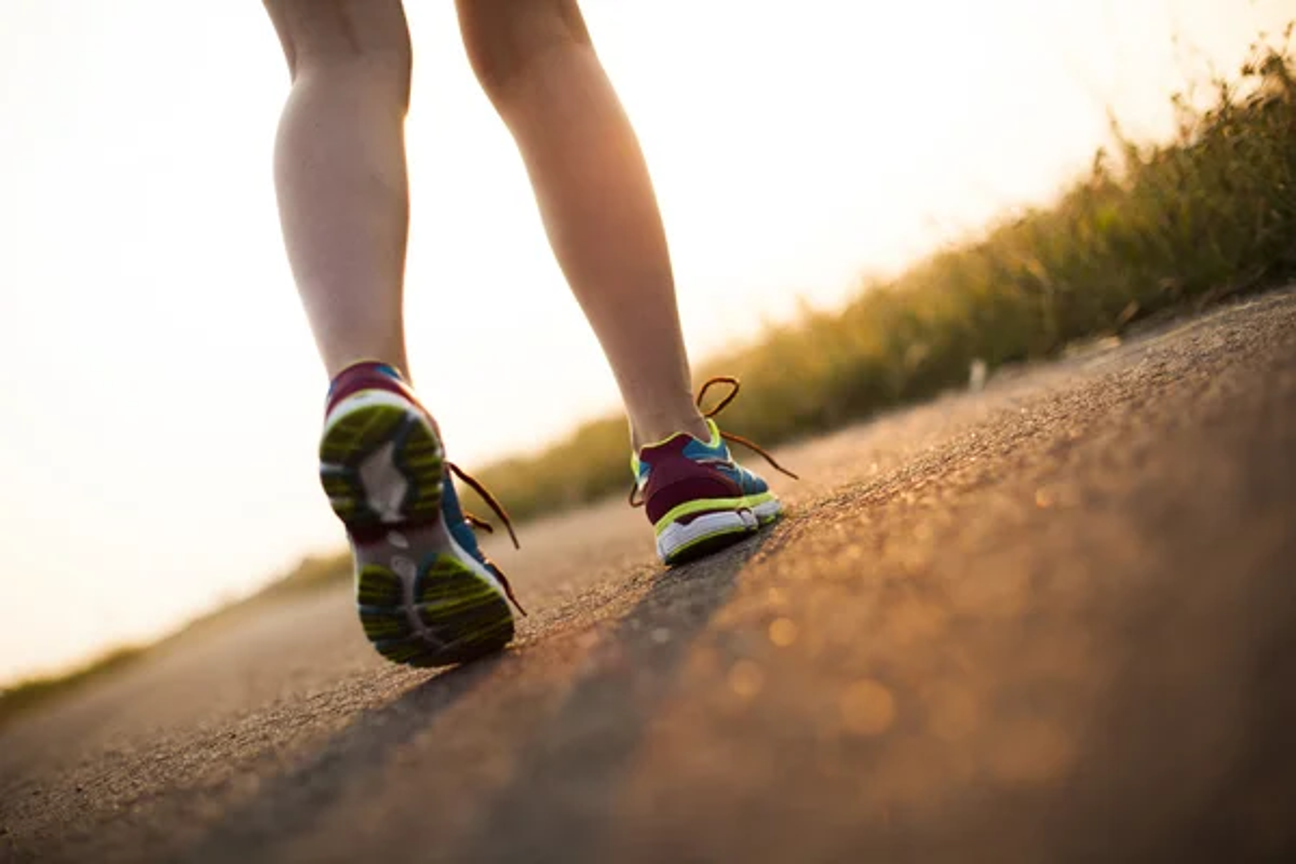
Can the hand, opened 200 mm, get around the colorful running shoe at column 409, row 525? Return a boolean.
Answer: True
